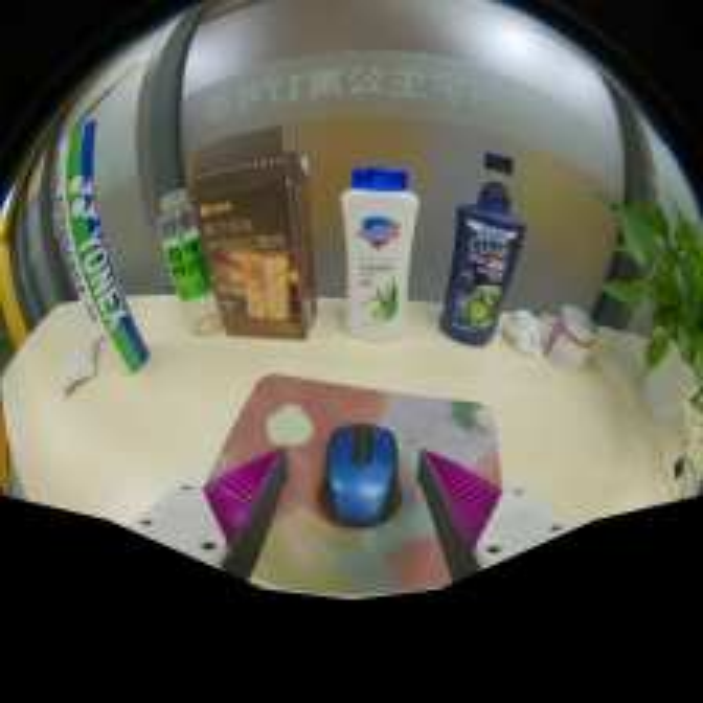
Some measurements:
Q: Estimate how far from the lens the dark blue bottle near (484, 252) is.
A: Approximately 25.4 cm.
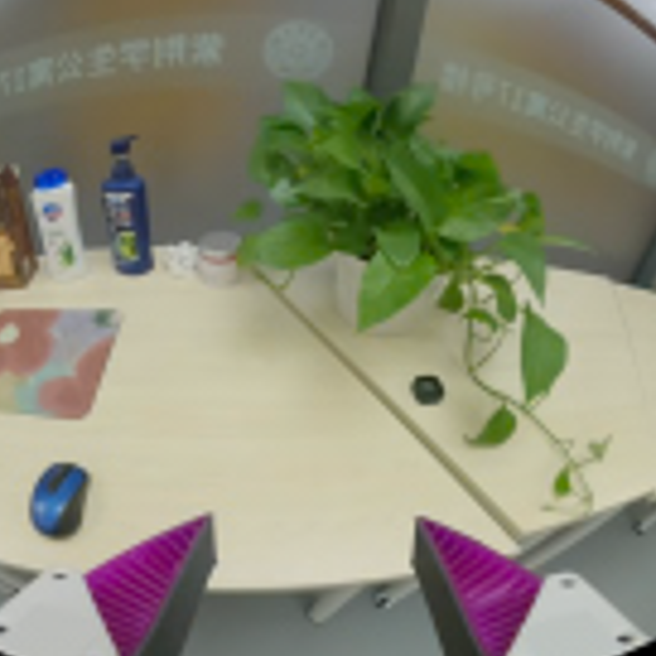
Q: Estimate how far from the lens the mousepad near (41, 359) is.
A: Approximately 50.6 cm.
